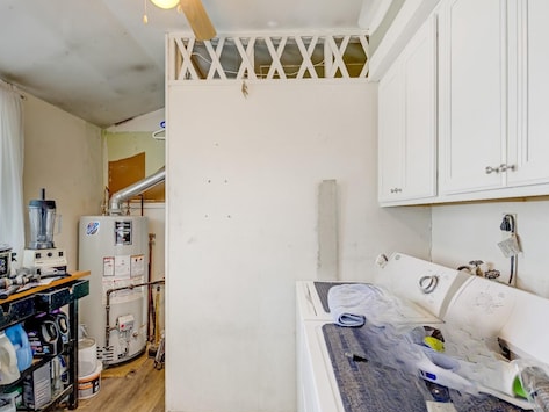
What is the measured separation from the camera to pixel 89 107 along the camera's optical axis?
2.77 meters

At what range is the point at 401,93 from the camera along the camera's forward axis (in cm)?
164

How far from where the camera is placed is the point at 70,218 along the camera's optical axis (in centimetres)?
272

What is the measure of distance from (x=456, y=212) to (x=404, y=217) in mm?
336

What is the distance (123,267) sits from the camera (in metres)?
2.69

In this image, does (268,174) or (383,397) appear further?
(268,174)

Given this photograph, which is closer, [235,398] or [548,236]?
[548,236]

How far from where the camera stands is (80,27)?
6.22ft

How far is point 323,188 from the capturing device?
6.76ft

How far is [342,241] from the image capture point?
81.6 inches

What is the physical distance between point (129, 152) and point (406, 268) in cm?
288

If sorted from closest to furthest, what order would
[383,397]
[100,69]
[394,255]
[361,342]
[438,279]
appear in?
[383,397], [361,342], [438,279], [394,255], [100,69]

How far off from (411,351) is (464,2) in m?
1.14

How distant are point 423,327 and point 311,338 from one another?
388 millimetres

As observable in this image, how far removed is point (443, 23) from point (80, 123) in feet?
9.80

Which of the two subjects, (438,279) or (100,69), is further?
(100,69)

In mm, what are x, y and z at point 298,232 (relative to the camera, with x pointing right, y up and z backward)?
(152, -174, -2058)

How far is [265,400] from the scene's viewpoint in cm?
204

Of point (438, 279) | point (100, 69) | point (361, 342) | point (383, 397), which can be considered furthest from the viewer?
point (100, 69)

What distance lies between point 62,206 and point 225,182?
5.33ft

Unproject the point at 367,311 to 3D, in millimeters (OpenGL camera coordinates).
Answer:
(394, -454, -1373)

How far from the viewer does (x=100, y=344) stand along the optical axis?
8.45 feet

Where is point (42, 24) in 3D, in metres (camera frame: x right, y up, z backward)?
(-1.35, 1.05, -1.77)
